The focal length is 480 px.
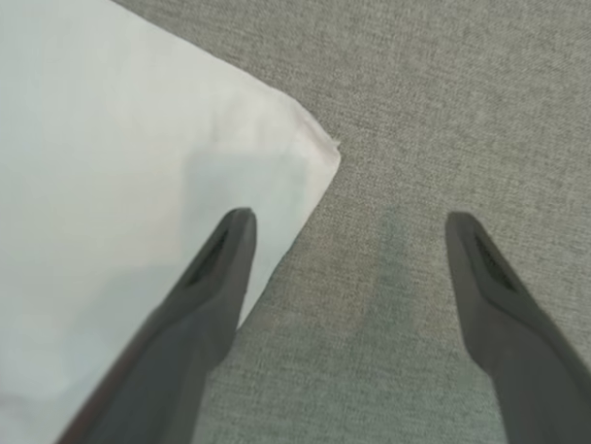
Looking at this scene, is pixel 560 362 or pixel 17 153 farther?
pixel 17 153

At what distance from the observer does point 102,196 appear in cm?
15.0

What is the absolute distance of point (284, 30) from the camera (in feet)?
0.491

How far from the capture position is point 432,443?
6.56 inches

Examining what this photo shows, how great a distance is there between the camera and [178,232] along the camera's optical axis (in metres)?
0.153

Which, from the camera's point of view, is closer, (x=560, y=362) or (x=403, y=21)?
(x=560, y=362)

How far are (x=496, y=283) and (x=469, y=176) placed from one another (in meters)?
0.080

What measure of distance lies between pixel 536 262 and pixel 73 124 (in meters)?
0.158

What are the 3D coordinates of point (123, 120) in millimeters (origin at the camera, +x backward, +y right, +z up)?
(-148, -53, 31)

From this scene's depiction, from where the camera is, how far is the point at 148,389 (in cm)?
6.9

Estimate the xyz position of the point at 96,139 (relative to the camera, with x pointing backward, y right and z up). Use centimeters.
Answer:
(-14.9, -6.1, 2.5)

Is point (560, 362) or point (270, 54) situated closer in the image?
point (560, 362)

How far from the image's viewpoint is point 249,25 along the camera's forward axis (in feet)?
0.488

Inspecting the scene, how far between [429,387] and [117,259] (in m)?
0.110

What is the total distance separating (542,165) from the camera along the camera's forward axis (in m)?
0.159

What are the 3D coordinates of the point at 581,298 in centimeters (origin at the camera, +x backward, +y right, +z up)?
(-16.5, 10.2, -2.8)

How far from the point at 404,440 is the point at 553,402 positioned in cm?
11.0

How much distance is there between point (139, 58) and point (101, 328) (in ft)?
0.277

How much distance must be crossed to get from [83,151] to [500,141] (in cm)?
13.5

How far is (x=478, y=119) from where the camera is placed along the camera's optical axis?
0.512 feet

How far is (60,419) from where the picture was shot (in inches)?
6.19
